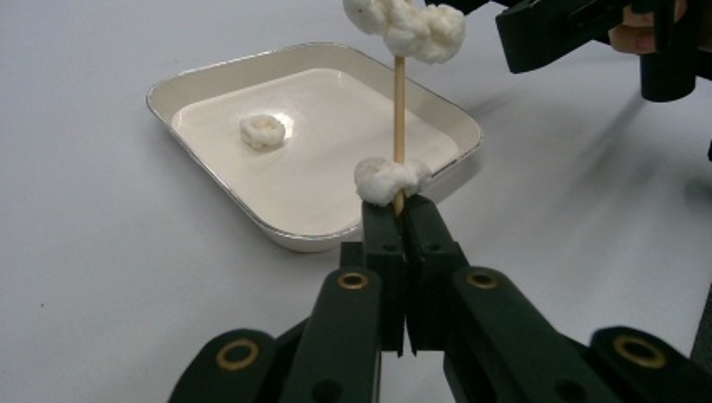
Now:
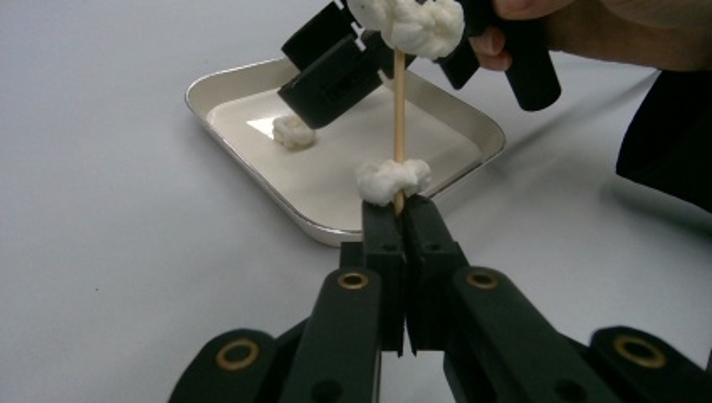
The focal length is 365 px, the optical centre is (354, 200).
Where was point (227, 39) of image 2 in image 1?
[198, 38]
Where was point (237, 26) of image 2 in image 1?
[210, 24]
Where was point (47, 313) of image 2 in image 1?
out of view
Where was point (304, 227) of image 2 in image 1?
[266, 233]
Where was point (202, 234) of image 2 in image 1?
[159, 243]
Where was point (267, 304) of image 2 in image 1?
[225, 317]
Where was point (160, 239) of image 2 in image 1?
[114, 250]
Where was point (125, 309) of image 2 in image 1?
[70, 328]
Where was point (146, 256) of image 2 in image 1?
[98, 269]
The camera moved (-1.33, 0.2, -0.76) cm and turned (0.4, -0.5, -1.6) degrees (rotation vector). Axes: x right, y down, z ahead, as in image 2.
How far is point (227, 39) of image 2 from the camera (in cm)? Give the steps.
Same point in image 1: (198, 38)
Lens distortion: small
Corrected for the turn = (198, 38) rotated by (-0.4, 0.5, 1.6) degrees = (207, 37)
Parallax in x = 207 - 227 = -20 px
Pixels from centre = 207 - 354 = -147 px
Depth = (focal length * move right - pixels from centre * move ahead) / parallax = (365 * (-1.33) - (-147) * (-0.76)) / (-20) = (-485.45 - 111.72) / (-20) = -597.17 / (-20) = 29.9 cm
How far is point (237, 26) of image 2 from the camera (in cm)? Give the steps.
Same point in image 1: (210, 24)
Lens distortion: small
Corrected for the turn = (210, 24) rotated by (-0.4, 0.5, 1.6) degrees = (219, 24)
Parallax in x = 219 - 237 = -18 px
Pixels from centre = 219 - 354 = -135 px
Depth = (focal length * move right - pixels from centre * move ahead) / parallax = (365 * (-1.33) - (-135) * (-0.76)) / (-18) = (-485.45 - 102.6) / (-18) = -588.05 / (-18) = 32.7 cm
